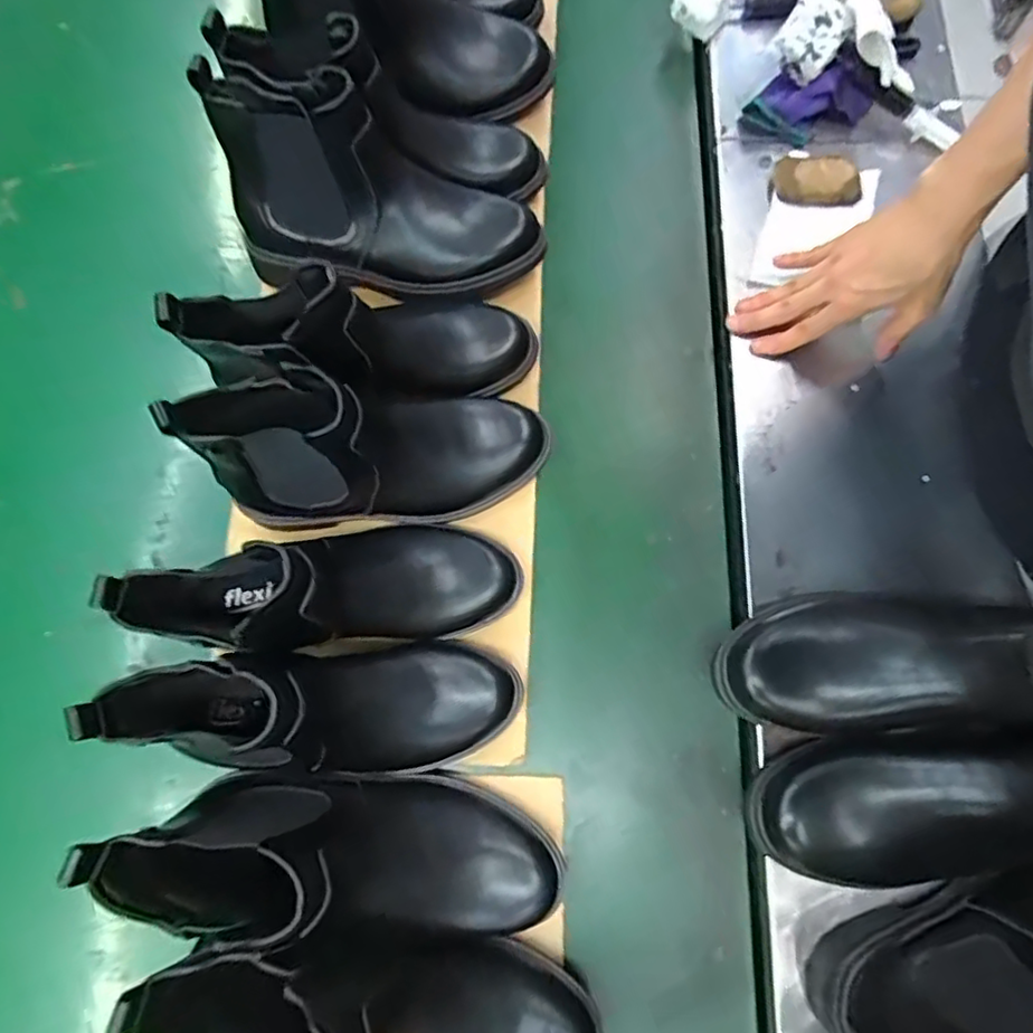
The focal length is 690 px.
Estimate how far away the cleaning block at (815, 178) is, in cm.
60.0
